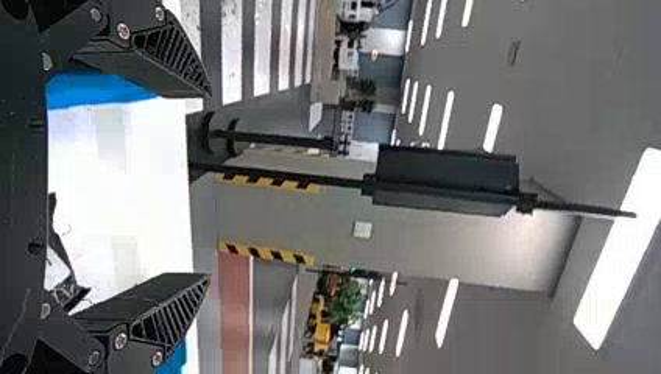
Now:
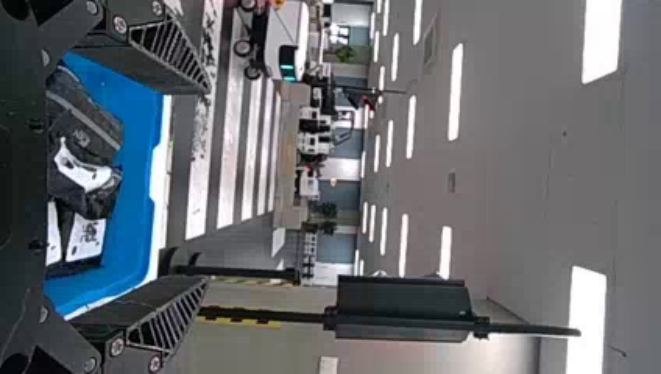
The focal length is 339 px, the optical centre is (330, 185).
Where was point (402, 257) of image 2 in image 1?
[442, 138]
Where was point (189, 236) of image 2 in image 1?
[226, 101]
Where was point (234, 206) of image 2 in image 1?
[270, 74]
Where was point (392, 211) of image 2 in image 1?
[436, 88]
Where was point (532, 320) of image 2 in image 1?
[579, 201]
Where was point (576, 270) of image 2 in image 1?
[648, 152]
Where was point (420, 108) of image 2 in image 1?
out of view
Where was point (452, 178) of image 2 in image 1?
[515, 48]
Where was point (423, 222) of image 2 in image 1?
[470, 99]
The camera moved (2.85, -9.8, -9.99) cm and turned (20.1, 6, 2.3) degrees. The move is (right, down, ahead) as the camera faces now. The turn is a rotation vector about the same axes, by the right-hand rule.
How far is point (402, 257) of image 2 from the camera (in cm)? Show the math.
Same point in image 1: (442, 138)
Lens distortion: small
Without the rotation = (442, 138) rotated by (-20.1, -6, -2.3) degrees = (405, 254)
Shift in x = 405 - 402 = 3 px, too small to triangulate
Estimated depth ≈ 660.1 cm
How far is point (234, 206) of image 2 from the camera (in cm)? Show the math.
Same point in image 1: (270, 74)
Lens distortion: small
Without the rotation = (270, 74) rotated by (-20.1, -6, -2.3) degrees = (234, 199)
Shift in y = 199 - 206 = -7 px, too small to triangulate
Estimated depth ≈ 395.0 cm
